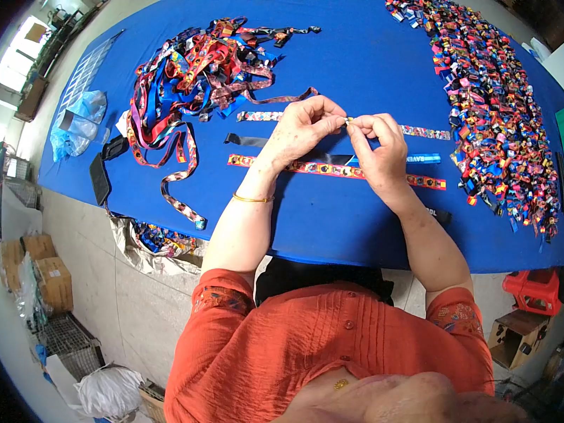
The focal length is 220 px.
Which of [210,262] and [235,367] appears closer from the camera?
[235,367]

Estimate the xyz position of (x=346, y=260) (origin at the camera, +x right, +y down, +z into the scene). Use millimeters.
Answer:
(123, 95, 400)

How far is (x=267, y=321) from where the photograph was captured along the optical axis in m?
0.255

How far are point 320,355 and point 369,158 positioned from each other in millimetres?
275

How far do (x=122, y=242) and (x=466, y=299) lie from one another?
4.064 feet

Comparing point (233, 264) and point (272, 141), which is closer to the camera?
point (272, 141)

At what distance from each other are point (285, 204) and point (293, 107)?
0.175m

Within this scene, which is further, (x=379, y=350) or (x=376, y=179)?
(x=376, y=179)

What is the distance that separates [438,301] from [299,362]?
25.4 cm

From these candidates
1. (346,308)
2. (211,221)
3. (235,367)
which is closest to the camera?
(235,367)

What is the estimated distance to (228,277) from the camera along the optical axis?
332mm

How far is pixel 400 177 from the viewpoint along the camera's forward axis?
0.278 metres

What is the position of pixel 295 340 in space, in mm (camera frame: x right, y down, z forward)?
(14, 155, 226)

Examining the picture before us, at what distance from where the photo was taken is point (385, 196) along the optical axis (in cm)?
29.8

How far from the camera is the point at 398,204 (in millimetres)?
294

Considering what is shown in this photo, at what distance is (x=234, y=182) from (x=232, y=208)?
8.9cm

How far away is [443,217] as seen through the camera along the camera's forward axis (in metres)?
0.339

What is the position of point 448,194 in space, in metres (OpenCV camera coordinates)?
(0.335, -0.033, 0.343)

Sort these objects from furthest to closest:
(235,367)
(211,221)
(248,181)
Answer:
(211,221)
(248,181)
(235,367)

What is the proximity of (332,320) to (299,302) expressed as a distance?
5.4 centimetres

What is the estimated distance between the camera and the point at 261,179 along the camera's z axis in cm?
31.8

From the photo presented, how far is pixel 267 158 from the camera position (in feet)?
1.013

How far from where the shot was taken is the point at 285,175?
1.305 ft
